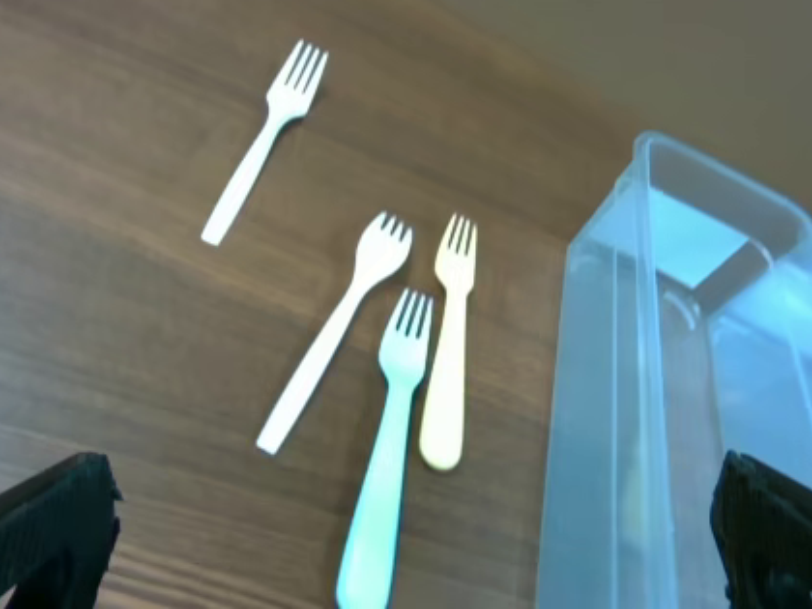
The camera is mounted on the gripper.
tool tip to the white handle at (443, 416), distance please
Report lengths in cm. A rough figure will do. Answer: 22 cm.
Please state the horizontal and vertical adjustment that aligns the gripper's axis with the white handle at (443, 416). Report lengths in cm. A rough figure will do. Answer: Right by 1 cm; down by 13 cm.
